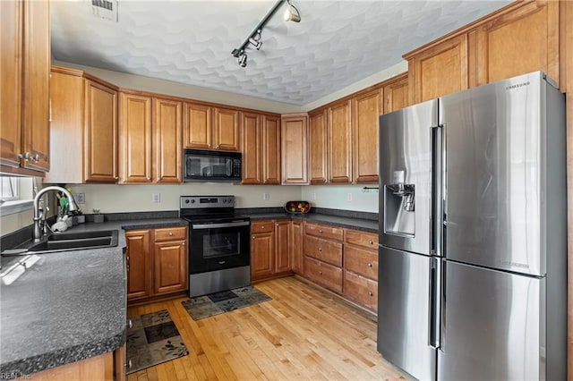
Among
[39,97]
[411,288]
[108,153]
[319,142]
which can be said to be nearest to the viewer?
[39,97]

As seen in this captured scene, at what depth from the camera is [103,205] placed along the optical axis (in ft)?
10.7

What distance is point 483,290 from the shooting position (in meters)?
1.53

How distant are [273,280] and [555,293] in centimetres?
299

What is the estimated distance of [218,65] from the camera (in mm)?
3158

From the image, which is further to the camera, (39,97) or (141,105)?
(141,105)

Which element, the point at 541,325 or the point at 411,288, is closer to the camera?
the point at 541,325

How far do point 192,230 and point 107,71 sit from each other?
216cm

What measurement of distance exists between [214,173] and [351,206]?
6.22ft

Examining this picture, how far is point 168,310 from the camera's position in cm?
293

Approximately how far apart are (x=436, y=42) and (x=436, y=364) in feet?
7.37

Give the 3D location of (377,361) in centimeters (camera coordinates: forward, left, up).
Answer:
(211, -70, -132)

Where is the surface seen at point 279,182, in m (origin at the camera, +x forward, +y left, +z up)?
(4.14, 0.10, 0.13)

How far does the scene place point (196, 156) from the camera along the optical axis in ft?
11.4

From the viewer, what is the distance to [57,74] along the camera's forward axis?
2.55m

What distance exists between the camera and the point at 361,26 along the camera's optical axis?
2.36 meters

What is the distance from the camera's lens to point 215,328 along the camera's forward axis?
2.57m

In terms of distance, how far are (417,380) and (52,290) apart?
2.18m

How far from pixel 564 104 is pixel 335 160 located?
2.23 meters

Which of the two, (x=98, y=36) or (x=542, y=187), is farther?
(x=98, y=36)

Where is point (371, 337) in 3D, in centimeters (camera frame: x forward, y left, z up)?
(243, -75, -131)

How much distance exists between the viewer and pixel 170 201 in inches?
144

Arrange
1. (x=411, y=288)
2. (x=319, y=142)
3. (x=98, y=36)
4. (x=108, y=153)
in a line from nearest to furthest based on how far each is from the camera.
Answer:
1. (x=411, y=288)
2. (x=98, y=36)
3. (x=108, y=153)
4. (x=319, y=142)
